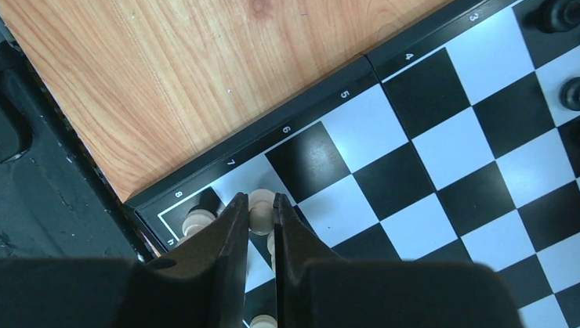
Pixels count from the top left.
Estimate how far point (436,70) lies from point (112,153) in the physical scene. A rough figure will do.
17 cm
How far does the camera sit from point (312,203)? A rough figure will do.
17 cm
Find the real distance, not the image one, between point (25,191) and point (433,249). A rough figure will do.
22 cm
